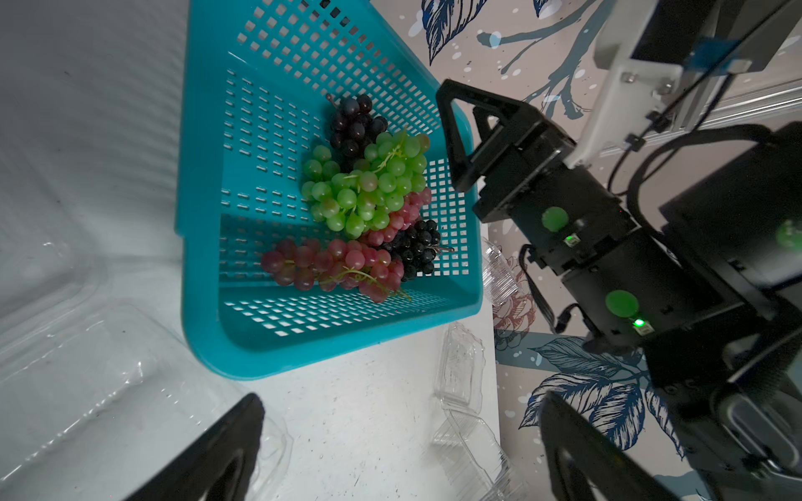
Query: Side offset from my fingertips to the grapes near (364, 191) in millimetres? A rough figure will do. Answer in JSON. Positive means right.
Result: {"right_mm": -34}
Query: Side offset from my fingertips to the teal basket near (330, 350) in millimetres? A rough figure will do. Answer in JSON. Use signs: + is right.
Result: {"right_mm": -42}
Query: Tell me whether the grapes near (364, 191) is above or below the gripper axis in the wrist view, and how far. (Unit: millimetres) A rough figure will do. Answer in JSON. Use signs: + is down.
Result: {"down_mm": -8}
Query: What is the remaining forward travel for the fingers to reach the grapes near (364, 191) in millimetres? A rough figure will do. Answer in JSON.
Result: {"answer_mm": 206}
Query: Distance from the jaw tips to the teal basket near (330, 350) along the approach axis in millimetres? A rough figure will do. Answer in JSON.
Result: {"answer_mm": 63}
